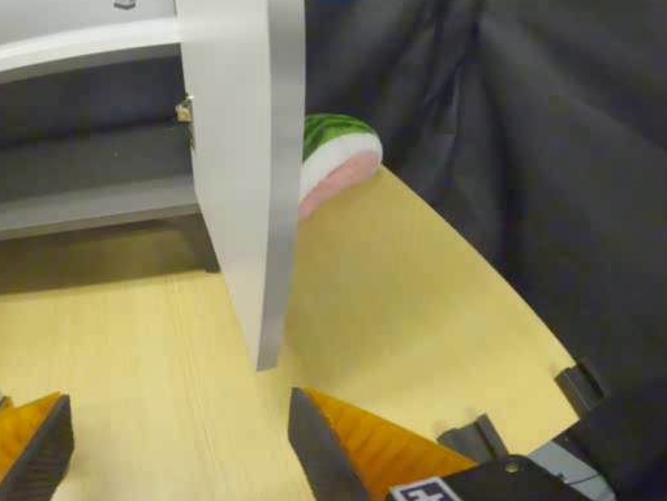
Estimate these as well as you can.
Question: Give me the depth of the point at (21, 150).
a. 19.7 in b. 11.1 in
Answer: a. 19.7 in

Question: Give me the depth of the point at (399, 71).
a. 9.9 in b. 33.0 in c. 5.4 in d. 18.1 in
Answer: b. 33.0 in

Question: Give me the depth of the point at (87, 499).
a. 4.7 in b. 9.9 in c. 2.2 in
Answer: b. 9.9 in

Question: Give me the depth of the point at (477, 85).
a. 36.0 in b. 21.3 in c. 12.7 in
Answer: a. 36.0 in

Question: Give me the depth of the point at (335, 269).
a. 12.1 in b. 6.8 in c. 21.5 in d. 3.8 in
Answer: c. 21.5 in

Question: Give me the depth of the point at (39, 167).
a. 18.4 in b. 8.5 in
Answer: a. 18.4 in

